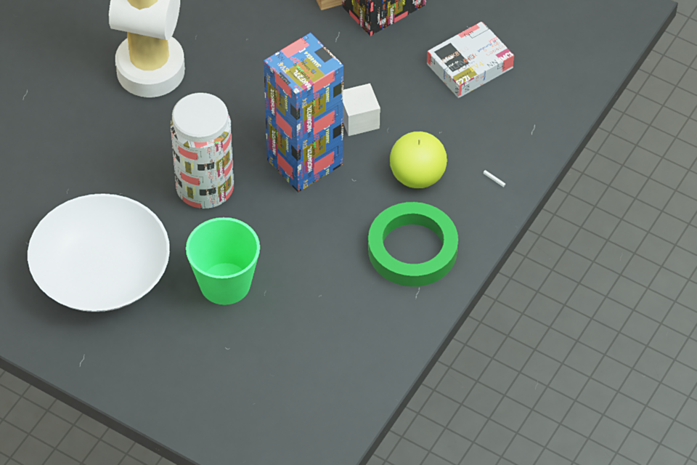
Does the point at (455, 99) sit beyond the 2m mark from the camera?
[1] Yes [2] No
1
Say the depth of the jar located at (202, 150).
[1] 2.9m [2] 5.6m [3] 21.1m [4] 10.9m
1
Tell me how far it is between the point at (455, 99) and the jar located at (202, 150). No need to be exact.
0.4m
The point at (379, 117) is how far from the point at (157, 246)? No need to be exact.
0.3m
